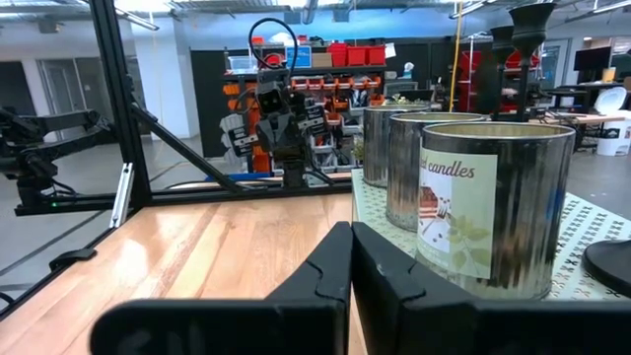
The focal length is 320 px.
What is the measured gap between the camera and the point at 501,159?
149 millimetres

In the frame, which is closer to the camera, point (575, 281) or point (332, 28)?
point (575, 281)

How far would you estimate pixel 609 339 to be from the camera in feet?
0.117

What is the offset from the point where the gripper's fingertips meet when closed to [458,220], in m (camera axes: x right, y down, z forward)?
(0.063, 0.003, 0.056)

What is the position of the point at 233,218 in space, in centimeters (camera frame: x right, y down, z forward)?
(-17.3, 8.0, 66.2)

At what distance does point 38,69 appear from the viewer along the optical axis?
4.468m

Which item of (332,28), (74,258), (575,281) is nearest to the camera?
(575,281)

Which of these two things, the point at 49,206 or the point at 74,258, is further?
the point at 49,206

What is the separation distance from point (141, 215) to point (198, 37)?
462.8cm

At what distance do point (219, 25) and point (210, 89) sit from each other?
3.190ft

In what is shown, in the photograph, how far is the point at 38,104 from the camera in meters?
4.555

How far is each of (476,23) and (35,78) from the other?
20.636ft

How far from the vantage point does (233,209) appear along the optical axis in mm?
706

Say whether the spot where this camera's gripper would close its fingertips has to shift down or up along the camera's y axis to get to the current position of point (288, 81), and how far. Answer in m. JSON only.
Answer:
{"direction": "up", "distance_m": 0.215}

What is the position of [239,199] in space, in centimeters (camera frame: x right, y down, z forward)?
(-18.6, 4.7, 76.5)

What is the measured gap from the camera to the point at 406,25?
453.1cm

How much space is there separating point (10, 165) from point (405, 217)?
2.814 ft

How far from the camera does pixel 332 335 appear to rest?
3.6 cm

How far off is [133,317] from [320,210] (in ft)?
2.124

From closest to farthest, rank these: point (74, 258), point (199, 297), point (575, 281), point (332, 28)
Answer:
1. point (575, 281)
2. point (199, 297)
3. point (74, 258)
4. point (332, 28)

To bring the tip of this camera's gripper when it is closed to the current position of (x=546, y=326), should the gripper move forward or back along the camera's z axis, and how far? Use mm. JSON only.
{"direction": "back", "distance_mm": 74}

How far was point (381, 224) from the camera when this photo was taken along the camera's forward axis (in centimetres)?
27.3

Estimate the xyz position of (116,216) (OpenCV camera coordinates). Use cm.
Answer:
(-41.5, 7.6, 66.0)

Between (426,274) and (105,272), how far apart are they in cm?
54.6

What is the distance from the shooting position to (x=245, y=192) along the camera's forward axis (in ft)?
2.507

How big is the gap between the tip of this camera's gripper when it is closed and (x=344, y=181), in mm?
705

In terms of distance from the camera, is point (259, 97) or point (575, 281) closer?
point (575, 281)
